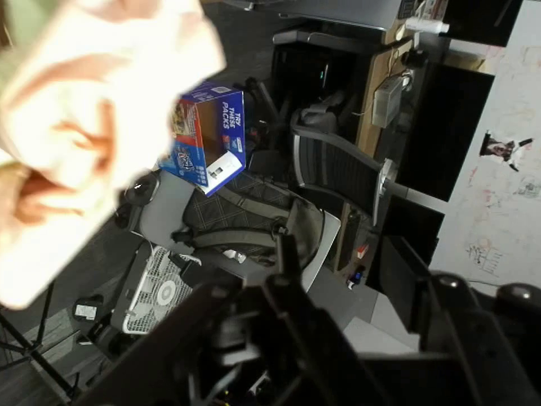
Input: If I'm looking through this camera, how far away is the surface at x=431, y=31?
Output: ~224 cm
Input: Please estimate how far the surface at x=300, y=212 lies from the surface at x=444, y=164.
Output: ~136 cm
Input: How far is the surface at x=508, y=275 to the surface at x=97, y=290?
Output: ~271 cm
Input: Checking: how far is the surface at x=508, y=275 from my camera right now?
Output: ~293 cm
